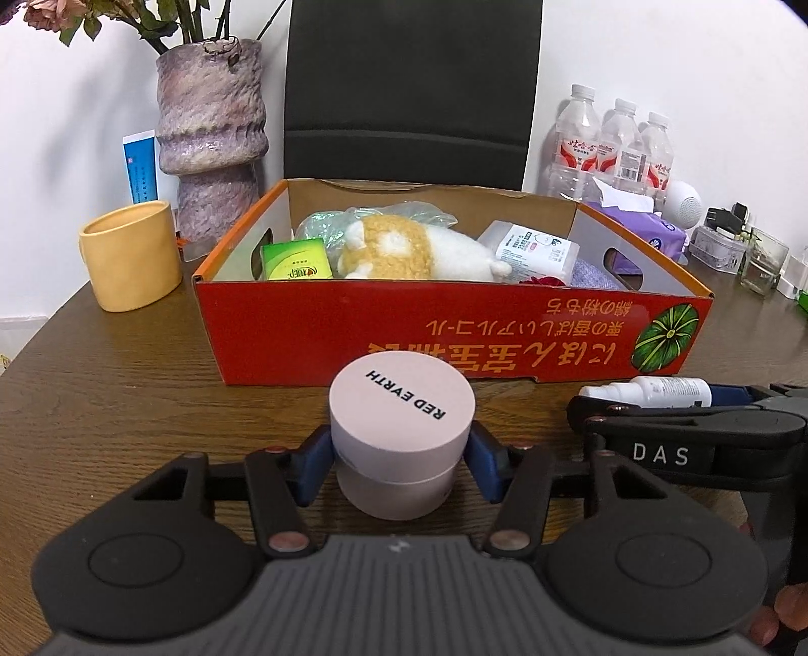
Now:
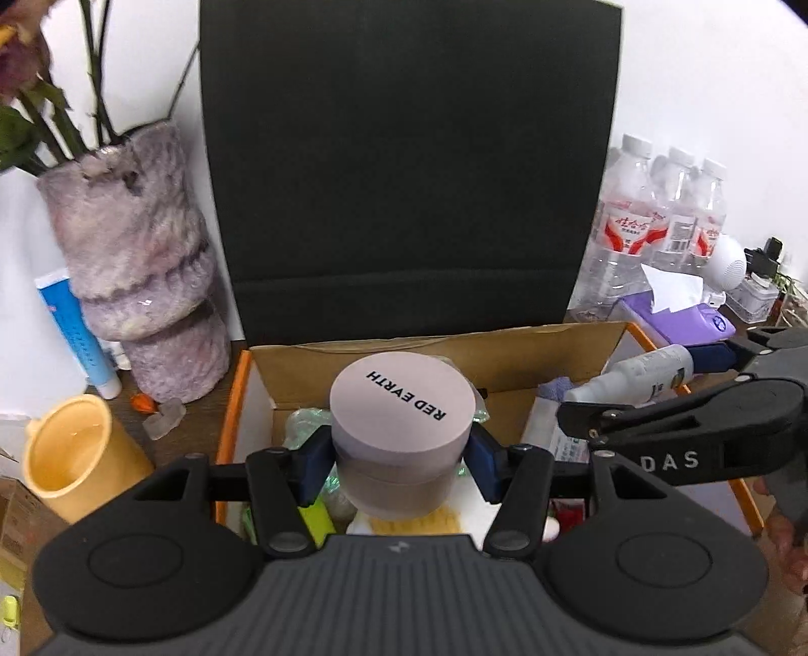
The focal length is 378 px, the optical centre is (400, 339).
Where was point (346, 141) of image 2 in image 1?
[372, 49]
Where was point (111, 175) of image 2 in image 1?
[221, 55]
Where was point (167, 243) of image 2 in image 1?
[244, 109]
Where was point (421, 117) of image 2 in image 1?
[416, 39]
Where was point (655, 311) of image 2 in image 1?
[605, 205]
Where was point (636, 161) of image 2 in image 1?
[582, 102]
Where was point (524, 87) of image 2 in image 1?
[479, 27]
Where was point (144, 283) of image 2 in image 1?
[221, 129]
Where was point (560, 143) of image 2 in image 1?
[503, 59]
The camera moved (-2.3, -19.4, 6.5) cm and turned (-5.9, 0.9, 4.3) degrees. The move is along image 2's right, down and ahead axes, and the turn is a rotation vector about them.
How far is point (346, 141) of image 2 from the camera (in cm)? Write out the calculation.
Same point in image 1: (372, 49)
Lens distortion: too large to triangulate
Depth by eye ~ 18.9 cm
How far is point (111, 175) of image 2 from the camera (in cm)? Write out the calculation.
Same point in image 1: (221, 55)
Lens distortion: too large to triangulate
Depth by eye ~ 17.0 cm
